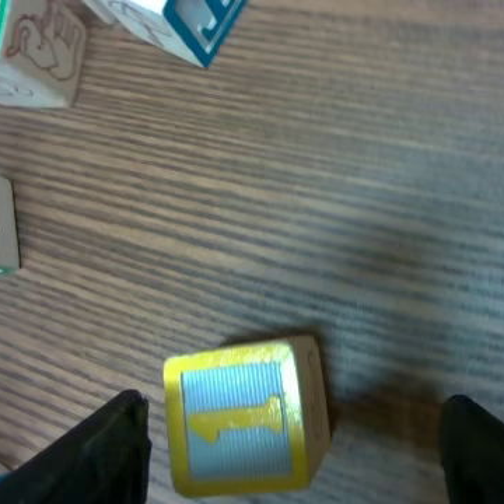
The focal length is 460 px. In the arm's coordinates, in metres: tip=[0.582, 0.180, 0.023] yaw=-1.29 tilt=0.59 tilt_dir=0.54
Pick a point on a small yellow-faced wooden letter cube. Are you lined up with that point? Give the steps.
Small yellow-faced wooden letter cube: at (248, 434)
Going straight down, the gripper lands at: (304, 416)
Gap right in the image ~ -0.011 m
Gap up in the image ~ -0.004 m
Image right, in the arm's axes = (cos(yaw), sin(yaw)) = (cos(-1.29), sin(-1.29)) = (0.277, -0.961)
Image up, in the arm's axes = (-sin(yaw), cos(yaw)) = (0.961, 0.277)
Move = gap right * image right + gap up * image up = -0.011 * (0.277, -0.961) + (-0.004) * (0.961, 0.277) = (-0.007, 0.009) m
New position = tip + move = (0.582, 0.180) + (-0.007, 0.009) = (0.575, 0.189) m
Length of the move = sqrt((-0.007)**2 + 0.009**2) = 0.011 m
Lined up (within 0.02 m)? 0.011 < 0.02, so yes
